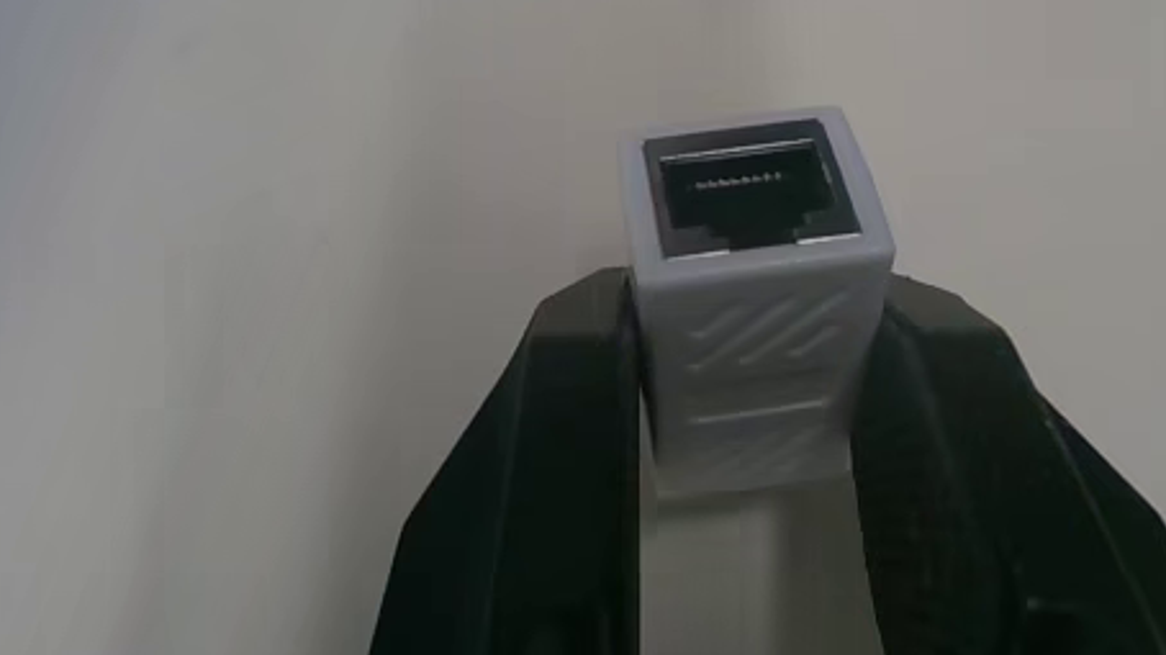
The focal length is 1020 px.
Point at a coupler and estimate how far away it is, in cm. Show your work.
Location: (758, 260)
Opposite edges: (638, 318), (886, 288)
Apparent span = sqrt((886 - 638)^2 + (318 - 288)^2) = 250 px
Real span ≈ 2.0 cm
Distance from the camera = focal length * real span / apparent span = 1020 * 2.0 / 250 = 8.2 cm
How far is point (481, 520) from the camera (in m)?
0.07
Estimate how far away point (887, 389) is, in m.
0.08
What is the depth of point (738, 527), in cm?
9.9
